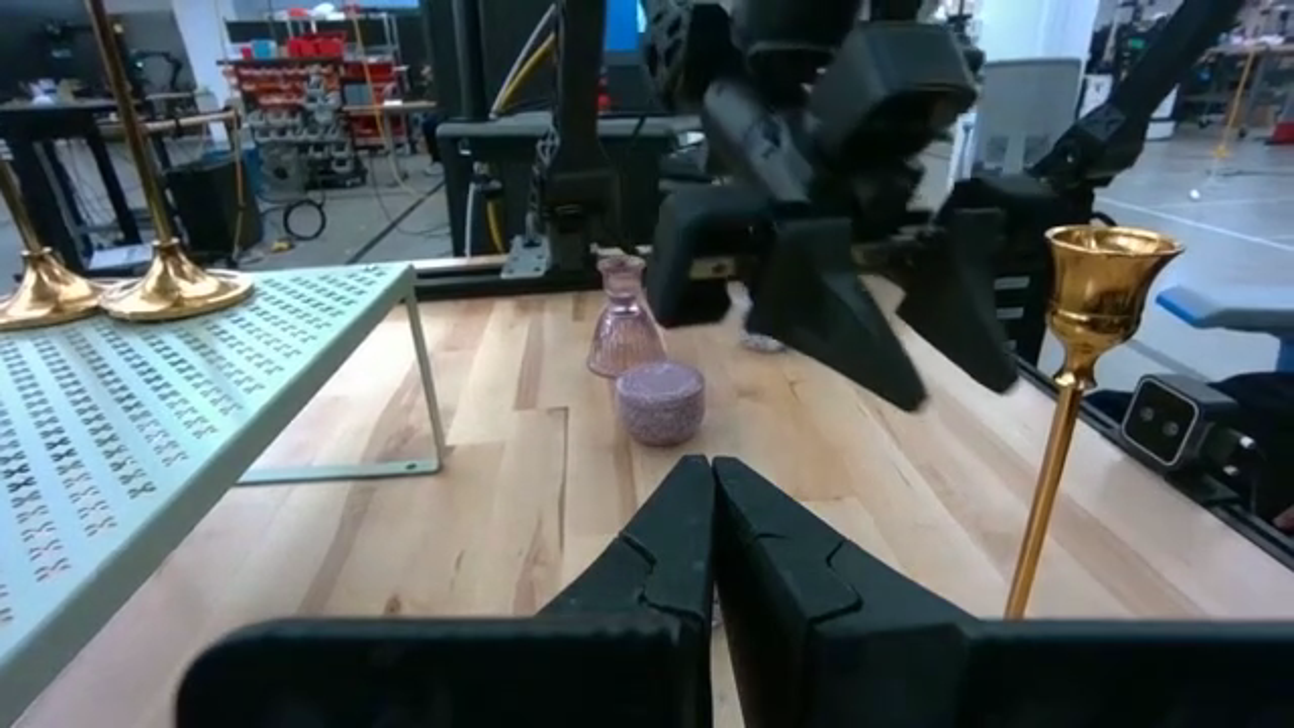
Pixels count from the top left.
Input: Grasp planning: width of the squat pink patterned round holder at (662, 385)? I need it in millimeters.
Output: 58
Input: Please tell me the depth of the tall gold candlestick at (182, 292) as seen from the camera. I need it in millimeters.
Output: 320
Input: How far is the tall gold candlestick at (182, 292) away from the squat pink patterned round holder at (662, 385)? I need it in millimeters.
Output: 272
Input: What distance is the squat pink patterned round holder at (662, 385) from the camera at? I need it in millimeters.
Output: 442
